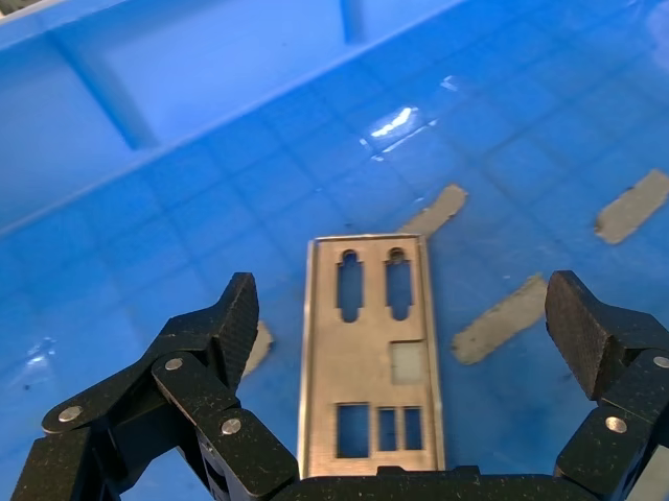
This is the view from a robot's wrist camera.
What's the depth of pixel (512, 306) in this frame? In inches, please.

8.4 in

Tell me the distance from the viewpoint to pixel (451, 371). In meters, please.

0.203 m

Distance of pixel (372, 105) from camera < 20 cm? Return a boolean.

false

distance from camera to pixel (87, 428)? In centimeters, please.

9.2 cm

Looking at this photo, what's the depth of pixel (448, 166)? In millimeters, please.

260 mm

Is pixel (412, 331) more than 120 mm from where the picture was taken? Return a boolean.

true

